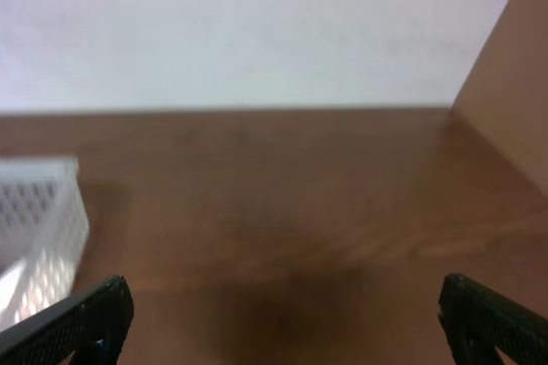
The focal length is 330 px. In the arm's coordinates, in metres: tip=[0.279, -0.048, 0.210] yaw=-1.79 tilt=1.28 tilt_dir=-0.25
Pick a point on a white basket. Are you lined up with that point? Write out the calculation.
White basket: pixel (21, 213)
Going straight down, the gripper lands: below the picture
Error right in the picture ≈ -0.260 m
Error up in the picture ≈ 0.188 m
Picture right, in the arm's axes = (cos(yaw), sin(yaw)) = (cos(-1.79), sin(-1.79)) = (-0.217, -0.976)
Picture up, in the arm's axes = (-sin(yaw), cos(yaw)) = (0.976, -0.217)
Move = error right × picture right + error up × picture up = -0.260 × (-0.217, -0.976) + 0.188 × (0.976, -0.217) = (0.240, 0.213) m
Target = tip + move = (0.279, -0.048) + (0.240, 0.213) = (0.519, 0.165) m
Length of the move = √(0.240² + 0.213²) = 0.321 m
Lined up (within 0.02 m)? 0.321 ≥ 0.02, so no
